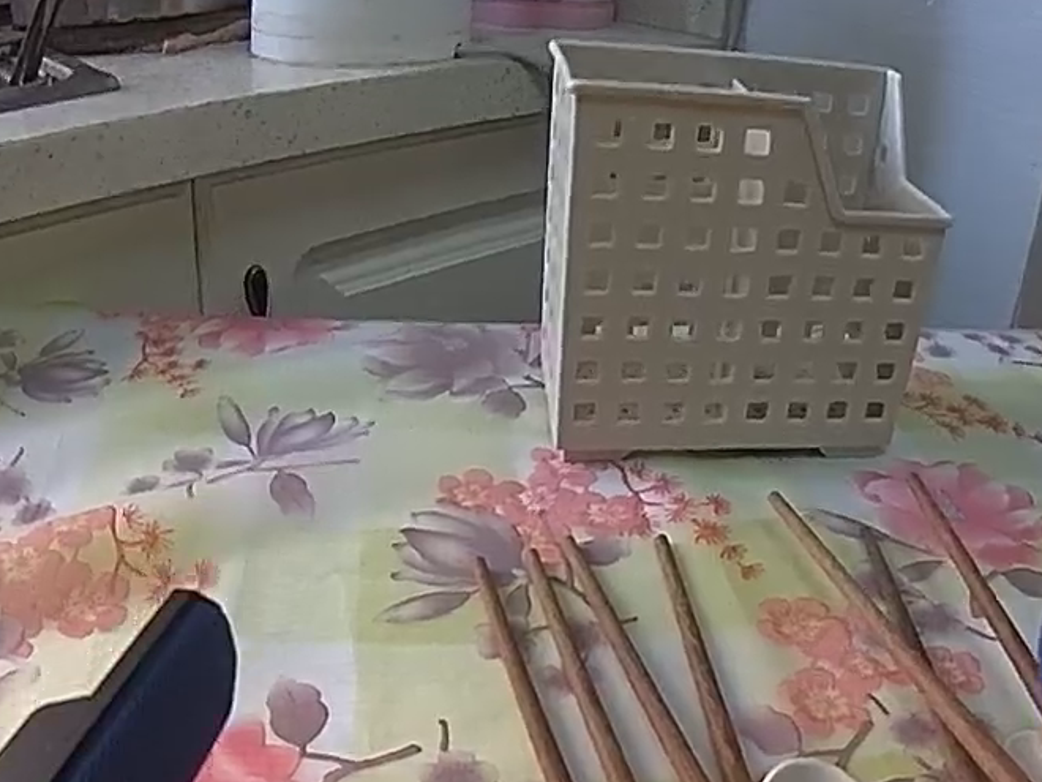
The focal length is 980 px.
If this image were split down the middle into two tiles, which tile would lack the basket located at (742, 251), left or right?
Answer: Left
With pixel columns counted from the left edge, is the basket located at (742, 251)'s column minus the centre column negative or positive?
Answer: Positive
